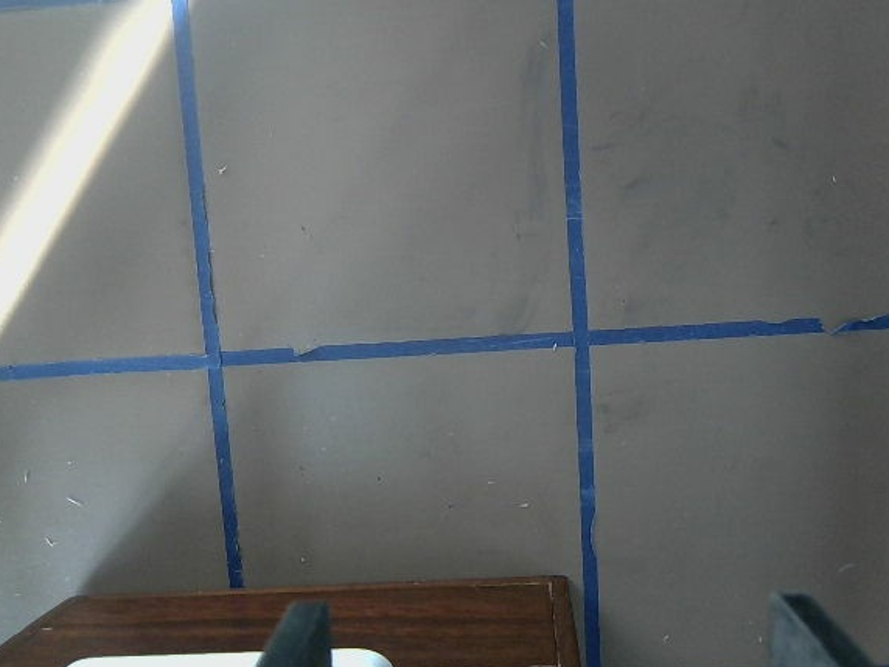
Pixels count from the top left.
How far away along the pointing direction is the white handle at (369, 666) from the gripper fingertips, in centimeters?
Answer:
15.3
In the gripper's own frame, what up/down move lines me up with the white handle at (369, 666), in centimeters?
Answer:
down 10.0
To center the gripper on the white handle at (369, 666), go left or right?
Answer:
left
